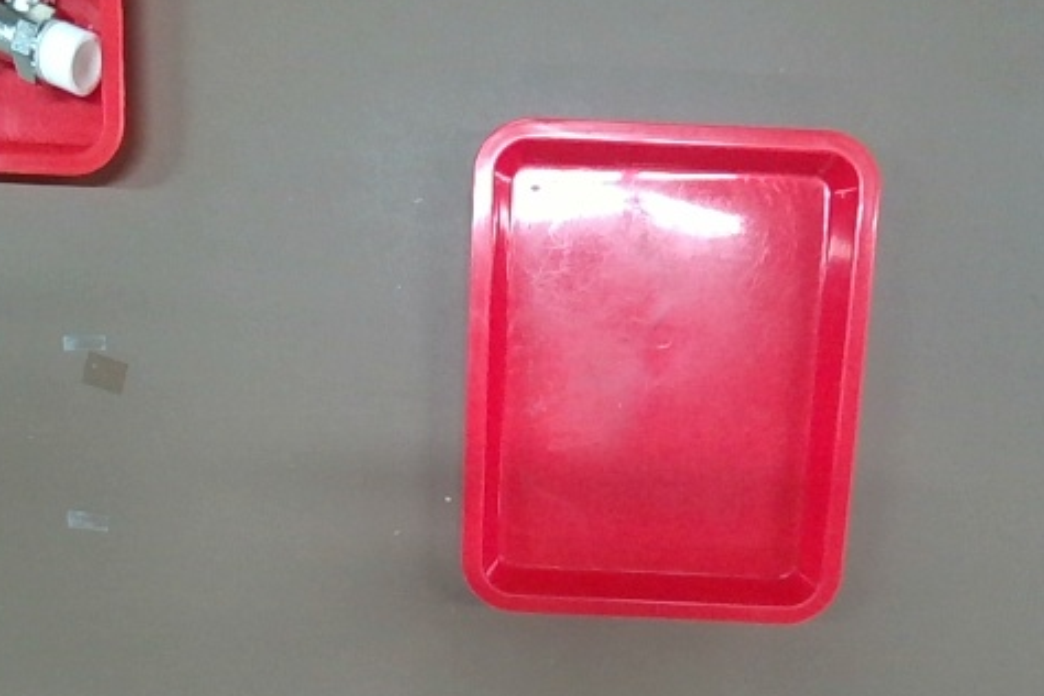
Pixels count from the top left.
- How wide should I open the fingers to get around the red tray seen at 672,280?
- About 26.0cm.
